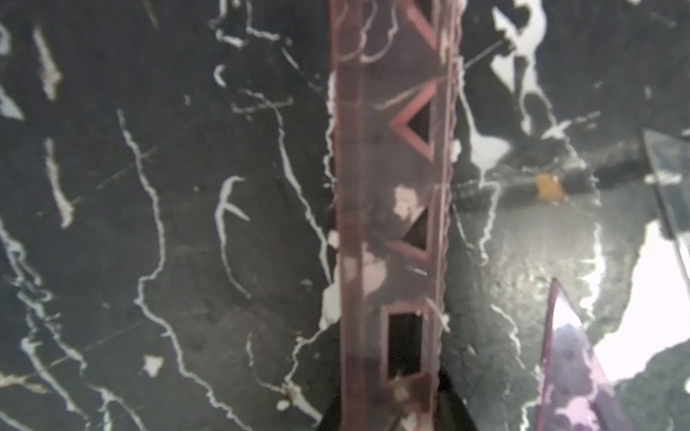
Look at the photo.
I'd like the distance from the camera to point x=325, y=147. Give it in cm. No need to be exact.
8 cm

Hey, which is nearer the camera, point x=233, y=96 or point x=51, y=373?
point x=233, y=96

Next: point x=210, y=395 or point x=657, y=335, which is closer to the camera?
point x=657, y=335

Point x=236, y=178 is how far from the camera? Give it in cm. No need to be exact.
8 cm

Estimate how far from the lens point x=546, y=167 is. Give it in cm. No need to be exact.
7 cm

